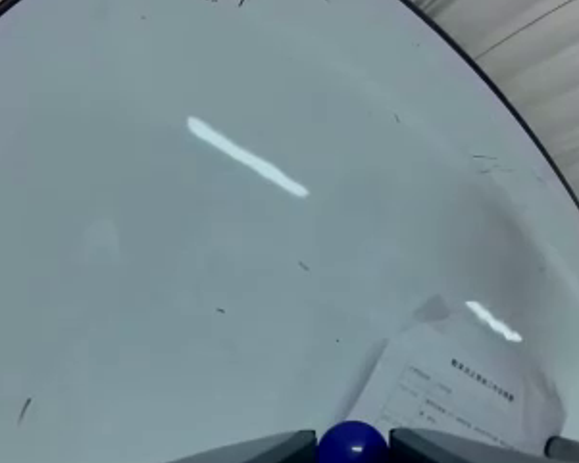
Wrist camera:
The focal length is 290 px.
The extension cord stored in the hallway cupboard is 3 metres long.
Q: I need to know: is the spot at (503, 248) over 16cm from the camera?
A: Yes
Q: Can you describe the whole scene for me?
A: A glossy, pale surface with a dark curved edge fills most of the view, with bright reflections and a few small dark marks on it. A sheet of paper with printed text lies near the lower right, inside what looks like a clear cover. At the bottom, a shiny dark blue ball sits between dark gripper parts, and a pale ribbed surface shows in the top right corner.
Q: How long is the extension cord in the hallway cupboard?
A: 3 metres.
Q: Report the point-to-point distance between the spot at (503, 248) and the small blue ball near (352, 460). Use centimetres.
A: Approximately 37.9cm
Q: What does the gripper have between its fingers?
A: It has a shiny dark blue ball between its fingers.
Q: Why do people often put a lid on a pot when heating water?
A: A lid keeps the heat in, so the water boils sooner.
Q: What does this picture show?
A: It shows a close view of a gripper with a dark blue ball over a glossy pale surface, with a printed sheet of paper nearby.
